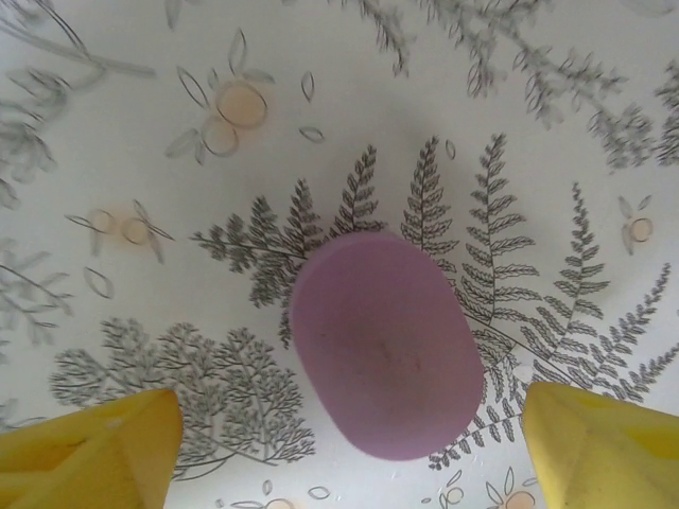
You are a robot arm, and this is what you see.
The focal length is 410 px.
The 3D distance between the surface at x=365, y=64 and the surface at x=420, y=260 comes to 6 cm.
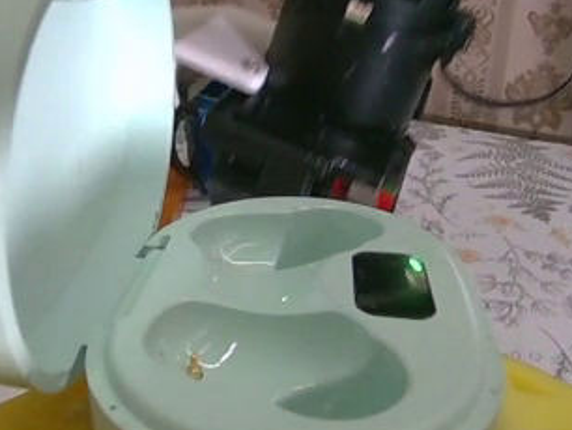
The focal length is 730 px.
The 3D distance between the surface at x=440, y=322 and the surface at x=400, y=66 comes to 17 cm.
